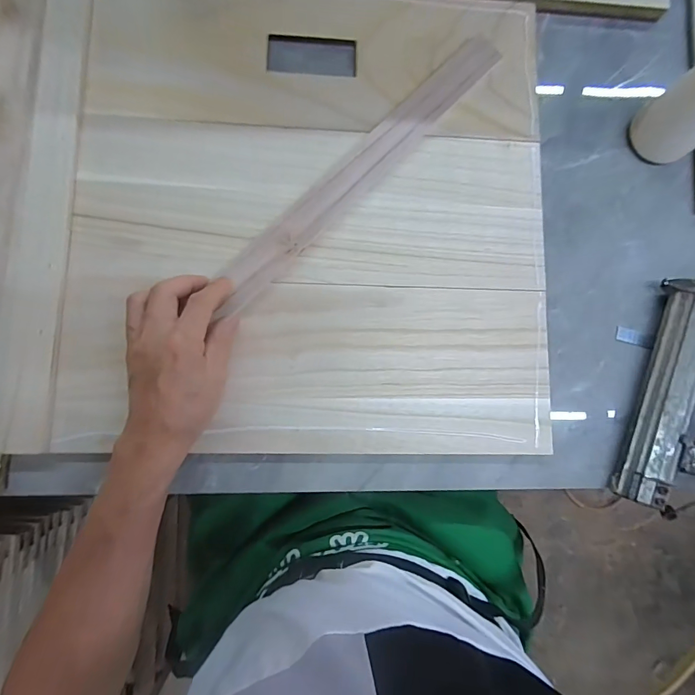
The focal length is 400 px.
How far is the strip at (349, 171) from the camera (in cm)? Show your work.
Edges: (213, 318), (498, 49)
Real size ≈ 36.7 cm
Apparent size = √((498 - 213)² + (318 - 49)²) = 392 px
Depth = focal length · real size / apparent size = 400 · 36.7 / 392 = 37.4 cm
